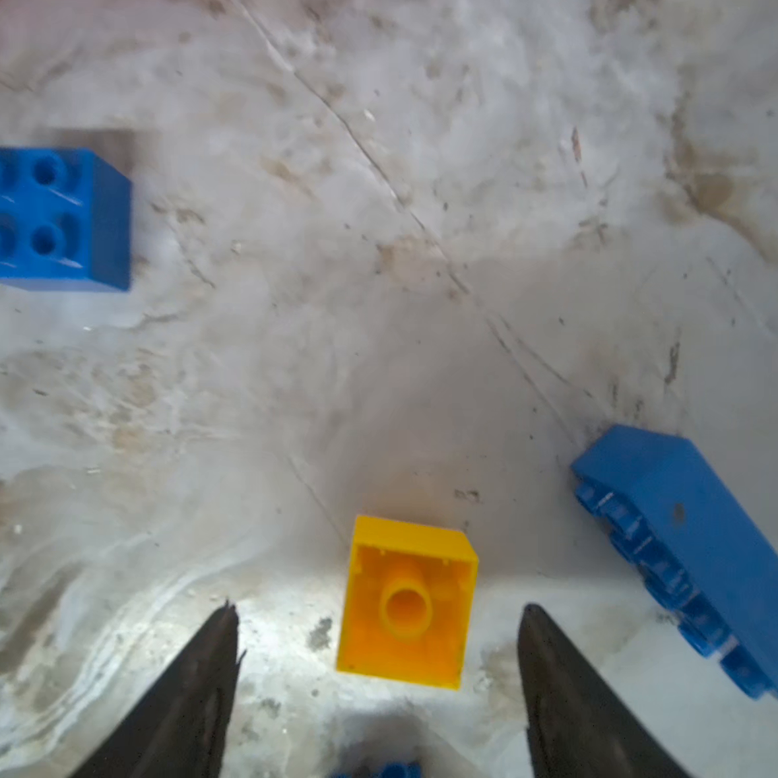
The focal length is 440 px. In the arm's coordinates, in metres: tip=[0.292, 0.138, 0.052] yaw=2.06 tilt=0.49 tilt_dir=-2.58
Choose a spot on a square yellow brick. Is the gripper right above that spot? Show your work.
Square yellow brick: pixel (412, 565)
Spot straight below the gripper: (376, 590)
Gap right in the image ≈ 0.009 m
Gap up in the image ≈ 0.006 m
Image right, in the arm's axes = (cos(yaw), sin(yaw)) = (cos(2.06), sin(2.06)) = (-0.470, 0.883)
Image up, in the arm's axes = (-sin(yaw), cos(yaw)) = (-0.883, -0.470)
Move = gap right × image right + gap up × image up = 0.009 × (-0.470, 0.883) + 0.006 × (-0.883, -0.470) = (-0.010, 0.005) m
Target = tip + move = (0.292, 0.138) + (-0.010, 0.005) = (0.282, 0.143) m
Distance to move = √((-0.010)² + 0.005²) = 0.011 m
Lined up (within 0.02 m)? 0.011 < 0.02, so yes
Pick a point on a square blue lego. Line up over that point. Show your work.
Square blue lego: pixel (47, 229)
Spot straight below the gripper: (376, 590)
Gap right in the image ≈ -0.081 m
Gap up in the image ≈ 0.086 m
Image right, in the arm's axes = (cos(yaw), sin(yaw)) = (cos(2.06), sin(2.06)) = (-0.470, 0.883)
Image up, in the arm's axes = (-sin(yaw), cos(yaw)) = (-0.883, -0.470)
Move = gap right × image right + gap up × image up = -0.081 × (-0.470, 0.883) + 0.086 × (-0.883, -0.470) = (-0.038, -0.112) m
Target = tip + move = (0.292, 0.138) + (-0.038, -0.112) = (0.254, 0.026) m
Distance to move = √((-0.038)² + (-0.112)²) = 0.118 m
Lined up before the move (within 0.02 m)? 0.118 ≥ 0.02, so no
